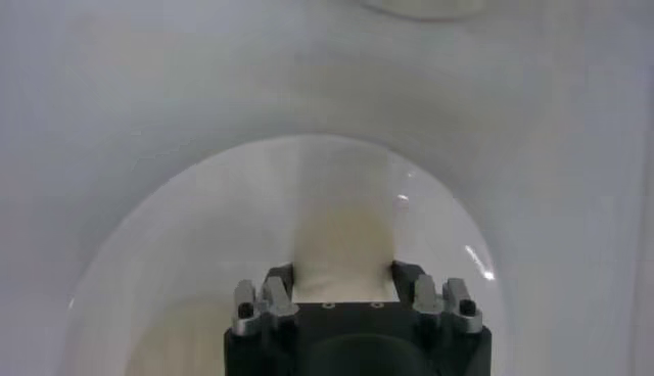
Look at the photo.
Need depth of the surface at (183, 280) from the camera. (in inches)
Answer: 8.8 inches
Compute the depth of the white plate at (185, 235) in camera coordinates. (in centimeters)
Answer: 21.7 centimeters
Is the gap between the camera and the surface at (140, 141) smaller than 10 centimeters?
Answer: Nope
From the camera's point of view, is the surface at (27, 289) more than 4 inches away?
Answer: Yep
